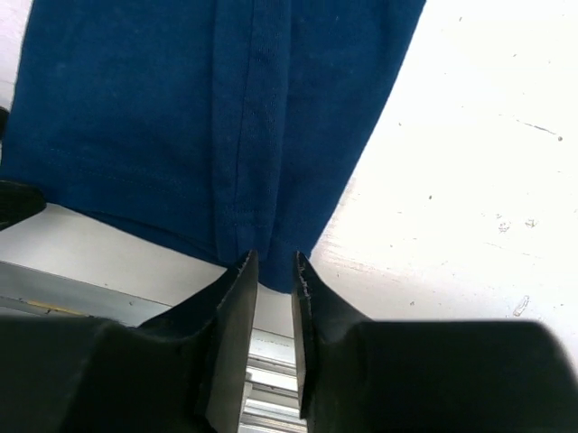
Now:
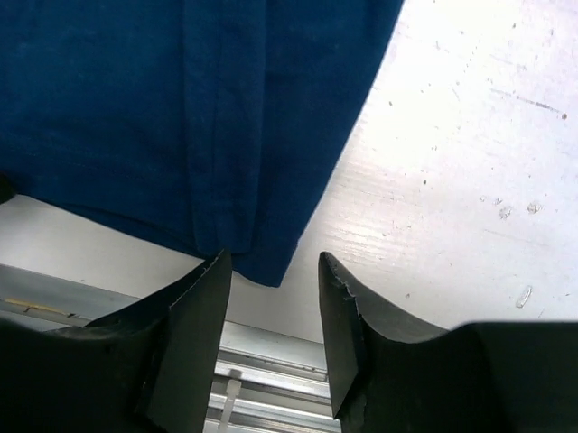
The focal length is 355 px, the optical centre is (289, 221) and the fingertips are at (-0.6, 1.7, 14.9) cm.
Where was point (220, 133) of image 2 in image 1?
[244, 151]
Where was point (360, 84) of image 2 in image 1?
[373, 106]
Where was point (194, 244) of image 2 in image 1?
[216, 252]
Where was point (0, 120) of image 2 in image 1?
[37, 135]
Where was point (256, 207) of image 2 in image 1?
[274, 218]
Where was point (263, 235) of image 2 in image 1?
[279, 245]
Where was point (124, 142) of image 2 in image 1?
[152, 156]
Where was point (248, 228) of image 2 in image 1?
[266, 238]
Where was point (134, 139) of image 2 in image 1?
[161, 154]
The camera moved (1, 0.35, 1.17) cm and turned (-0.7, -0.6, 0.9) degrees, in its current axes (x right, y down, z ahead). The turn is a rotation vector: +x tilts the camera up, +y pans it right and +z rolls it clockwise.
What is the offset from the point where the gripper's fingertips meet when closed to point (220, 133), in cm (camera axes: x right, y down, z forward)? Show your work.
In image 1: (244, 151)
Lens distortion: small
Without the rotation = (244, 151) rotated by (0.7, 0.6, -0.9) degrees = (247, 147)
Disparity in x = 247 - 220 = 27 px
Pixels from centre = 247 - 289 = -42 px
Depth = (focal length · move right - pixels from centre · move ahead) / disparity = (355 · 1 - (-42) · 1.17) / 27 = (355 - (-49.14)) / 27 = 404.14 / 27 = 15.0 cm
Right of the camera = (x - centre x) · depth / focal length = (220 - 289) · 15.0 / 355 = -2.9 cm
Down from the camera = (y - centre y) · depth / focal length = (133 - 221) · 15.0 / 355 = -3.7 cm
From the fingertips = (right, down, depth) - fingertips = (-2.9, -3.7, 15.0) - (-0.6, 1.7, 14.9) = (-2.3, -5.4, 0.1) cm
Between the fingers? no
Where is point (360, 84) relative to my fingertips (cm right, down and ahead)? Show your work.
In image 1: (373, 106)
Lens distortion: small
Without the rotation = (373, 106) rotated by (0.7, 0.6, -0.9) degrees = (375, 100)
Disparity in y = 100 - 84 = 16 px
Pixels from centre = 100 - 221 = -121 px
Depth = (focal length · move down - pixels from centre · move ahead) / disparity = (355 · 0.35 - (-121) · 1.17) / 16 = (124.25 - (-141.57)) / 16 = 265.82 / 16 = 16.6 cm
Right of the camera = (x - centre x) · depth / focal length = (360 - 289) · 16.6 / 355 = 3.3 cm
Down from the camera = (y - centre y) · depth / focal length = (84 - 221) · 16.6 / 355 = -6.4 cm
From the fingertips = (right, down, depth) - fingertips = (3.3, -6.4, 16.6) - (-0.6, 1.7, 14.9) = (3.9, -8.1, 1.7) cm
Between the fingers? no
